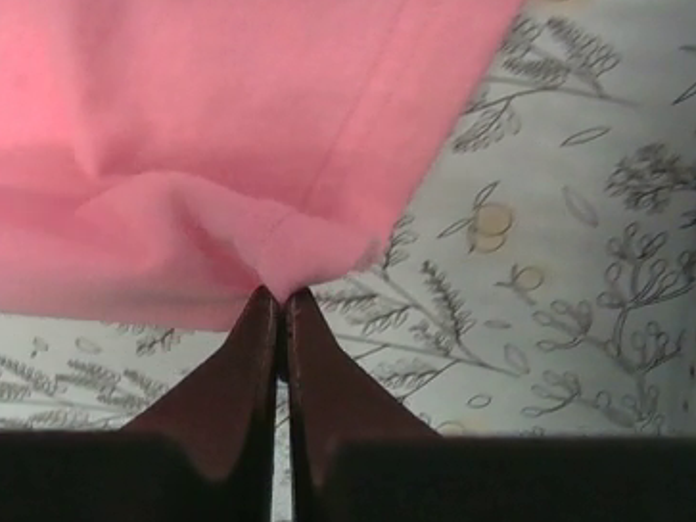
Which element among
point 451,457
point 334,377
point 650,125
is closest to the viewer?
point 451,457

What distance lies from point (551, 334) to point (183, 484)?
0.180m

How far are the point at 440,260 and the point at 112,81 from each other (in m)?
0.092

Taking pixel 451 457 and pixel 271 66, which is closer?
pixel 451 457

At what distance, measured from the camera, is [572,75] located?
0.173m

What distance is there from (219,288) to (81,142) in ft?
0.156

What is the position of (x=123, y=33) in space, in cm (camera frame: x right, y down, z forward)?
(-5.0, -5.1, 16.2)

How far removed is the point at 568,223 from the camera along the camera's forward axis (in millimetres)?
192

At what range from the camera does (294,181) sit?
180mm

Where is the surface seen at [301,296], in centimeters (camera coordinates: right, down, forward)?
(-0.9, 0.6, 13.8)

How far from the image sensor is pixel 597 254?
19.7cm

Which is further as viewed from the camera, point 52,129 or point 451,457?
point 52,129

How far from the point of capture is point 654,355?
0.214 meters

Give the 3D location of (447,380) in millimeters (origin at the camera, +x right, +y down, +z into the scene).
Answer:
(27, 33, 216)

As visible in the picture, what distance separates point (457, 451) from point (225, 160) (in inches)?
5.89

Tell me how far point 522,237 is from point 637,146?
0.034m

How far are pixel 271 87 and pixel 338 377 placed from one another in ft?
0.297

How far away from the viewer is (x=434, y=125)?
17.5 cm

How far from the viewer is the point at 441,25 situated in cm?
16.4

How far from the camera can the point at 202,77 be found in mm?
168

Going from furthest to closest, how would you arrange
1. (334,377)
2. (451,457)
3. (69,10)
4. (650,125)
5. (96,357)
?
1. (96,357)
2. (650,125)
3. (69,10)
4. (334,377)
5. (451,457)

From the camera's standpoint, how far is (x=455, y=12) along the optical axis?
163 mm
